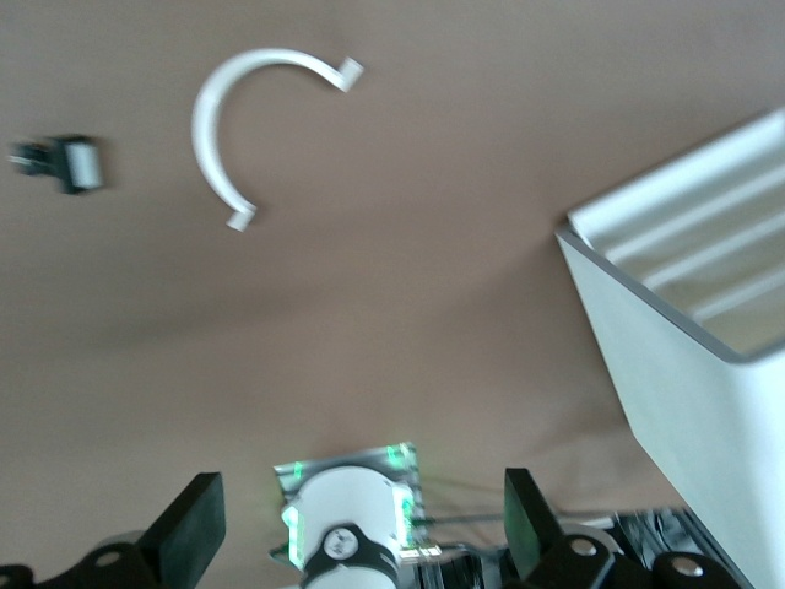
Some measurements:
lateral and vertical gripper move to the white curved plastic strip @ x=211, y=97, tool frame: left: 0.16 metres, up: 0.22 metres
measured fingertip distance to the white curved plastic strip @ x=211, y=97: 0.40 metres
